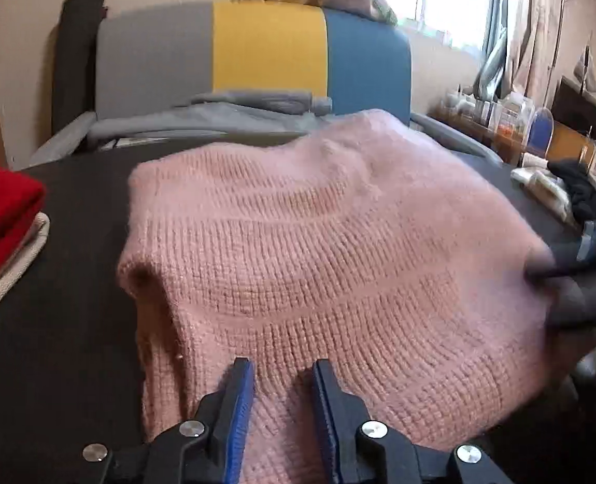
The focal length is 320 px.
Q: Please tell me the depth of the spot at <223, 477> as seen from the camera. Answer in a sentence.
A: Measured from the camera, the spot at <223, 477> is 2.2 inches away.
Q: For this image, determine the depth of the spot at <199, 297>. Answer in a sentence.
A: The estimated depth of the spot at <199, 297> from the camera is 4.9 inches.
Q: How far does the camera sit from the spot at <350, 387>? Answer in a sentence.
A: The photo places the spot at <350, 387> at a depth of 4.2 inches.
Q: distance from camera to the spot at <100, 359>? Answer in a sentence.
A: Seen from the camera, the spot at <100, 359> lies at a depth of 5.9 inches.
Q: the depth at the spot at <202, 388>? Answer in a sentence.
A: The spot at <202, 388> is at a depth of 3.8 inches.
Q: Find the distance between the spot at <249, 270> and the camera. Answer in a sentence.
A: The depth of the spot at <249, 270> is 5.5 inches.
